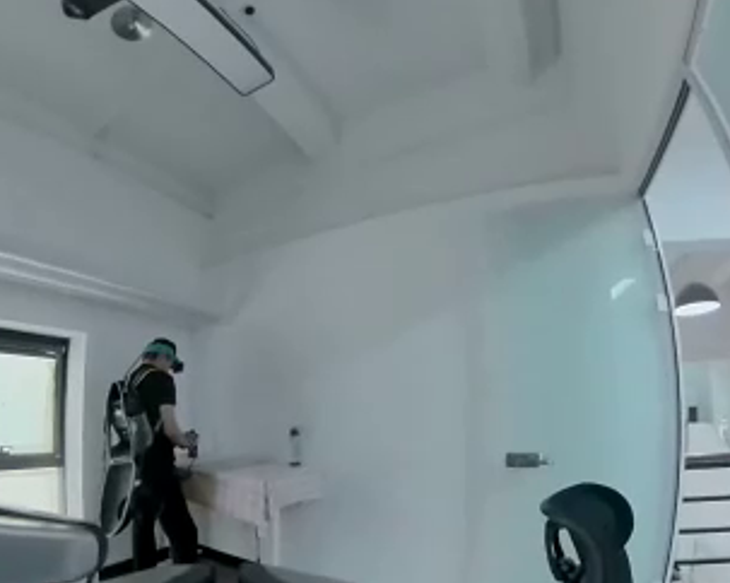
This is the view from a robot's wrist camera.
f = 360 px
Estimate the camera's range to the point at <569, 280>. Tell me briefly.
The distance from the camera to the point at <569, 280> is 79.3 in.
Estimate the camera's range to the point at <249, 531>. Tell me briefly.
The distance from the camera to the point at <249, 531> is 86.5 in.
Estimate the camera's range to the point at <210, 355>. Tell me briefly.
The distance from the camera to the point at <210, 355> is 107.8 in.
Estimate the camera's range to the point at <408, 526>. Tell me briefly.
The distance from the camera to the point at <408, 526> is 75.0 in.
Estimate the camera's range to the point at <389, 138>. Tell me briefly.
The distance from the camera to the point at <389, 138> is 109.4 in.
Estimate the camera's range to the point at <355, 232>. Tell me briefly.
The distance from the camera to the point at <355, 232> is 102.8 in.
